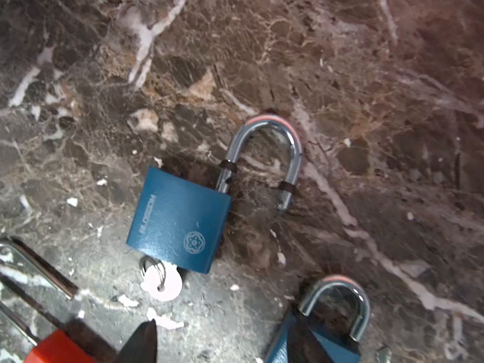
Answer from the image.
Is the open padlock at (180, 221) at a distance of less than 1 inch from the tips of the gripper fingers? No.
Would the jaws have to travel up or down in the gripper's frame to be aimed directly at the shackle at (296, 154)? up
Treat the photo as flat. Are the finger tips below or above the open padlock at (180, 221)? Below.
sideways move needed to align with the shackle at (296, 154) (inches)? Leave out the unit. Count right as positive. 1.6
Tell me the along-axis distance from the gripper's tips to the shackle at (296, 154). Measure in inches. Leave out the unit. 2.5
